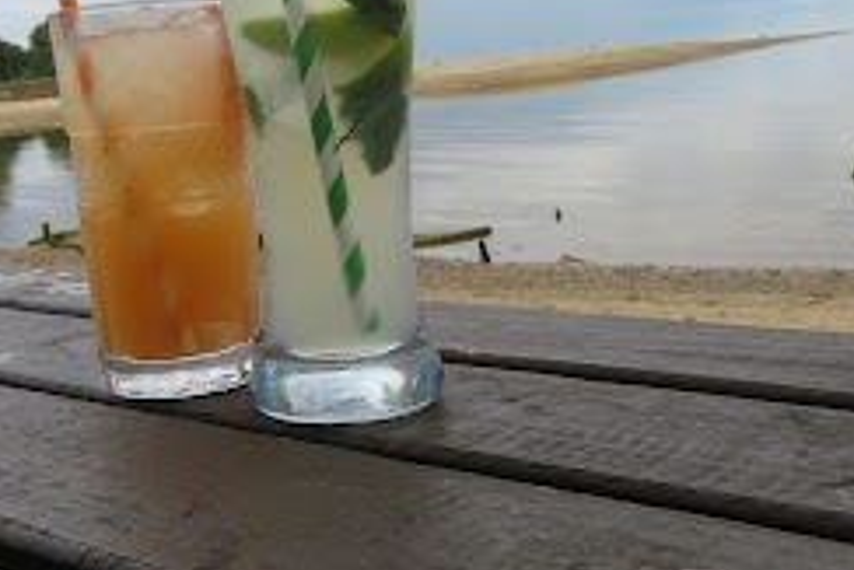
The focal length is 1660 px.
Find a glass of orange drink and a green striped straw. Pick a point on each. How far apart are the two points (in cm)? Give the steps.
Glass of orange drink: pixel (162, 194), depth ~ 52.1 cm
Green striped straw: pixel (295, 15), depth ~ 47.0 cm
Offset across the image ~ 6.6 cm
Depth offset = 52.1 - 47.0 = 5.1 cm
Distance = sqrt(offset across the image**2 + depth offset**2) = sqrt(6.6**2 + 5.1**2) = 8.3 cm
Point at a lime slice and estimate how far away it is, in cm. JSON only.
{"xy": [327, 36], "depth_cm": 47.7}
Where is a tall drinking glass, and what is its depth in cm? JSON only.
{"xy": [365, 92], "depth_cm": 48.2}
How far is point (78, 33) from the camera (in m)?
0.519
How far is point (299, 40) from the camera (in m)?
0.470
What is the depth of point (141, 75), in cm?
51.9
